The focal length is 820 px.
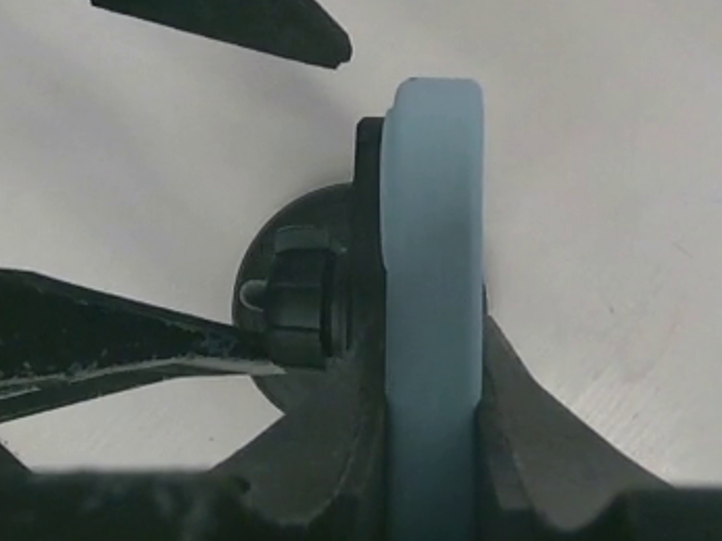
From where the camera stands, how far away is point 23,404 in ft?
0.51

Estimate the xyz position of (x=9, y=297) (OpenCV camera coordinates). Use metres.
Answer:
(-0.055, 0.004, 0.134)

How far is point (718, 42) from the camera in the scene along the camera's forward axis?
37.4 cm

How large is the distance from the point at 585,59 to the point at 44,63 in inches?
10.31

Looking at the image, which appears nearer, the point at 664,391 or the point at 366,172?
the point at 366,172

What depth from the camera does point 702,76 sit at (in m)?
0.37

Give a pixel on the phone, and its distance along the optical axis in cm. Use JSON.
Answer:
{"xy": [435, 245], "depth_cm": 10.6}

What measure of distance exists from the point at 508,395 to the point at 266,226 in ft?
0.94

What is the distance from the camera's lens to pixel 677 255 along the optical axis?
36.6 cm

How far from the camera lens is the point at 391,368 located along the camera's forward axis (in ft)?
0.34

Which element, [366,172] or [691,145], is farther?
[691,145]

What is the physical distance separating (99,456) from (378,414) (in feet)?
1.03

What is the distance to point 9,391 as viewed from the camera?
0.14 m

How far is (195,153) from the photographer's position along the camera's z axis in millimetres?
394

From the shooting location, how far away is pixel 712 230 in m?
0.37

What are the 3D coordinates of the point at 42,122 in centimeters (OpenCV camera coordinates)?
(-15.2, -7.1, 40.3)

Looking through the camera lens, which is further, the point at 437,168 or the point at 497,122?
the point at 497,122

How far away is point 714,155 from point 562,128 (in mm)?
73
